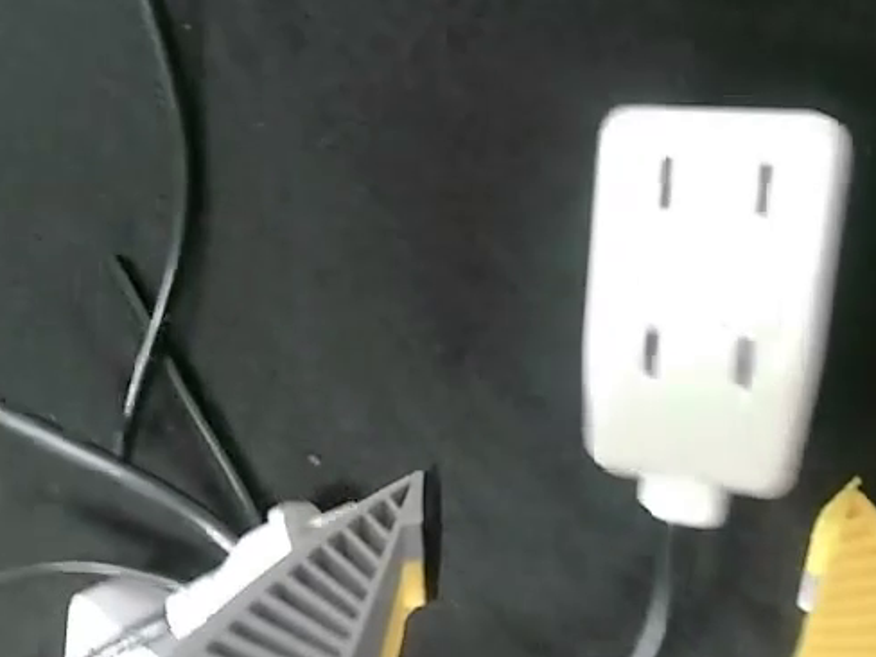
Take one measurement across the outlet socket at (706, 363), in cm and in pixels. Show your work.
Physical span ≈ 5.9 cm
Opposite edges: (693, 526), (728, 108)
Apparent span = √((728 − 693)² + (526 − 108)²) = 419 px
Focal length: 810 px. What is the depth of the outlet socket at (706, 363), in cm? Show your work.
Depth = focal length × physical span ÷ apparent span = 810 × 5.9 ÷ 419 = 11.4 cm
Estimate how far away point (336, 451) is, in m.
0.181
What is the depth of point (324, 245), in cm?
17.3
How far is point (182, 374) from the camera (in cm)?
20.2
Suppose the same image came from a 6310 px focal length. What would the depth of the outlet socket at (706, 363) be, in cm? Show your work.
Depth = focal length × physical span ÷ apparent span = 6310 × 5.9 ÷ 419 = 88.9 cm
